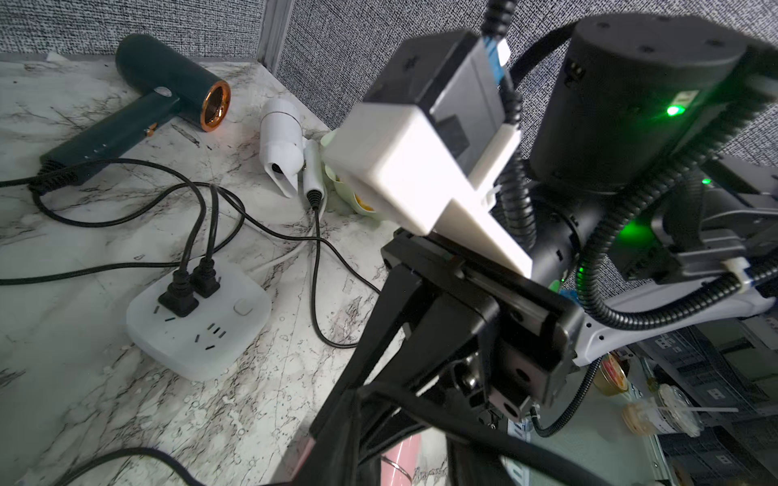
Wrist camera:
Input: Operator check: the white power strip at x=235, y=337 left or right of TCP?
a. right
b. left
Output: b
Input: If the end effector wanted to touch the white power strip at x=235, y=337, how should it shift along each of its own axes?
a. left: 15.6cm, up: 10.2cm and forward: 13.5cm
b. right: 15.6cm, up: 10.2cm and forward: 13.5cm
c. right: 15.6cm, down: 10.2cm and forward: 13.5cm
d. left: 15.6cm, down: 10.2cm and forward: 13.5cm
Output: d
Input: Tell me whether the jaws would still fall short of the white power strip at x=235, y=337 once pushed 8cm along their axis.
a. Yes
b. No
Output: a
